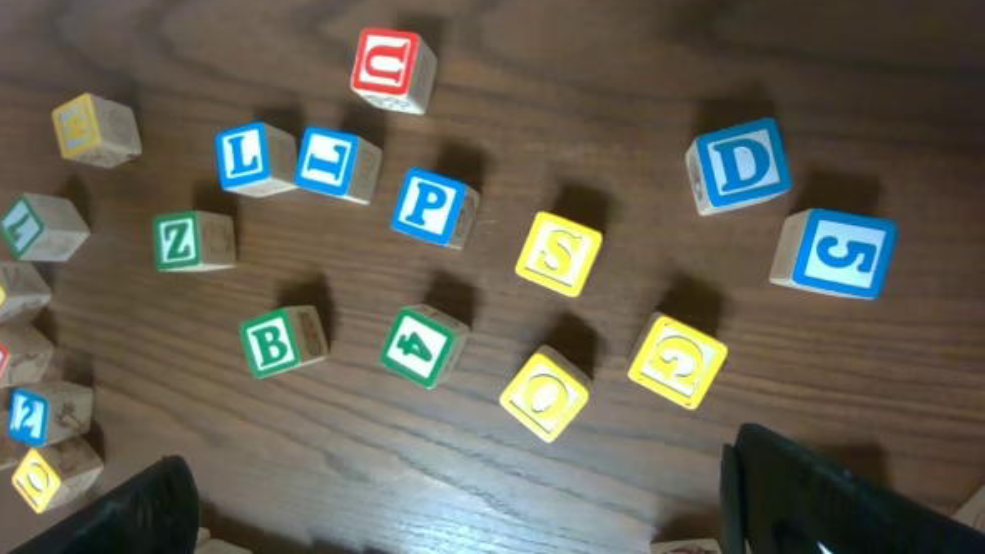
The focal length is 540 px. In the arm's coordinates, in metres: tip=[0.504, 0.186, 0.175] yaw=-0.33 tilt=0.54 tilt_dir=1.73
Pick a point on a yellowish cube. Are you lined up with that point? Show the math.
Yellowish cube: pixel (545, 394)
Spot straight below the gripper: (539, 386)
Gap right in the picture ≈ 0.002 m
Gap up in the picture ≈ -0.003 m
Picture right, in the arm's axes = (cos(yaw), sin(yaw)) = (cos(-0.33), sin(-0.33)) = (0.946, -0.324)
Picture up, in the arm's axes = (-sin(yaw), cos(yaw)) = (0.324, 0.946)
Move = gap right · picture right + gap up · picture up = 0.002 · (0.946, -0.324) + (-0.003) · (0.324, 0.946) = (0.001, -0.003) m
Goal = tip + move = (0.504, 0.186) + (0.001, -0.003) = (0.505, 0.183) m
Length of the move = √(0.001² + (-0.003)²) = 0.003 m
Lined up (within 0.02 m)? 0.003 < 0.02, so yes
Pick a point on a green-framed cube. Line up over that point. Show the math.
Green-framed cube: pixel (429, 334)
Spot straight below the gripper: (539, 386)
Gap right in the picture ≈ -0.050 m
Gap up in the picture ≈ 0.022 m
Picture right, in the arm's axes = (cos(yaw), sin(yaw)) = (cos(-0.33), sin(-0.33)) = (0.946, -0.324)
Picture up, in the arm's axes = (-sin(yaw), cos(yaw)) = (0.324, 0.946)
Move = gap right · picture right + gap up · picture up = -0.050 · (0.946, -0.324) + 0.022 · (0.324, 0.946) = (-0.040, 0.037) m
Goal = tip + move = (0.504, 0.186) + (-0.040, 0.037) = (0.464, 0.223) m
Length of the move = √((-0.040)² + 0.037²) = 0.054 m
Lined up before moving (within 0.02 m)? 0.054 ≥ 0.02, so no
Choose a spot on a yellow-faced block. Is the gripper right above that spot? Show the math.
Yellow-faced block: pixel (678, 359)
Spot straight below the gripper: (539, 386)
Gap right in the picture ≈ 0.057 m
Gap up in the picture ≈ 0.013 m
Picture right, in the arm's axes = (cos(yaw), sin(yaw)) = (cos(-0.33), sin(-0.33)) = (0.946, -0.324)
Picture up, in the arm's axes = (-sin(yaw), cos(yaw)) = (0.324, 0.946)
Move = gap right · picture right + gap up · picture up = 0.057 · (0.946, -0.324) + 0.013 · (0.324, 0.946) = (0.058, -0.006) m
Goal = tip + move = (0.504, 0.186) + (0.058, -0.006) = (0.562, 0.180) m
Length of the move = √(0.058² + (-0.006)²) = 0.058 m
Lined up (within 0.02 m)? 0.058 ≥ 0.02, so no
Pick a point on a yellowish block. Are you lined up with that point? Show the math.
Yellowish block: pixel (59, 469)
Spot straight below the gripper: (539, 386)
Gap right in the picture ≈ -0.286 m
Gap up in the picture ≈ -0.064 m
Picture right, in the arm's axes = (cos(yaw), sin(yaw)) = (cos(-0.33), sin(-0.33)) = (0.946, -0.324)
Picture up, in the arm's axes = (-sin(yaw), cos(yaw)) = (0.324, 0.946)
Move = gap right · picture right + gap up · picture up = -0.286 · (0.946, -0.324) + (-0.064) · (0.324, 0.946) = (-0.291, 0.032) m
Goal = tip + move = (0.504, 0.186) + (-0.291, 0.032) = (0.213, 0.218) m
Length of the move = √((-0.291)² + 0.032²) = 0.293 m
Lined up (within 0.02 m)? 0.293 ≥ 0.02, so no
